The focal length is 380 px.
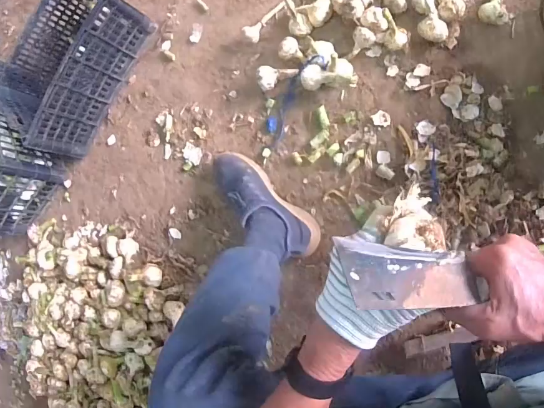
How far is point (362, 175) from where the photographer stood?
0.728 m

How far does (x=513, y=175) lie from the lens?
24.23 inches

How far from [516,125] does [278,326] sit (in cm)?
57.8

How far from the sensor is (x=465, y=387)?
0.369 metres

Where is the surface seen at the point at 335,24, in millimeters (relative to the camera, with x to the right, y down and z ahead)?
(131, -388, 760)

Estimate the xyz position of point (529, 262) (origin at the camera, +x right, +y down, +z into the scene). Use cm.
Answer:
(19.3, 5.3, 24.5)

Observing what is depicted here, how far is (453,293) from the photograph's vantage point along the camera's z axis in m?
0.252

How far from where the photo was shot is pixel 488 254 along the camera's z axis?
0.259 metres

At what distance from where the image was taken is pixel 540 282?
0.777ft

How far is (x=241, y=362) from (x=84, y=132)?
0.813 m

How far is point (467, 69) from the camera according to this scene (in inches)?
25.89

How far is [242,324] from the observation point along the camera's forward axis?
1.597 feet

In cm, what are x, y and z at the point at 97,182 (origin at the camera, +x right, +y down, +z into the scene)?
(-49.4, -4.3, 100.2)

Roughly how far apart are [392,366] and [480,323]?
0.534m

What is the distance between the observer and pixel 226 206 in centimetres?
85.8

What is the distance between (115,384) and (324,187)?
0.672 metres

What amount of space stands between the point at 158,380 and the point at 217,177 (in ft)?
1.727
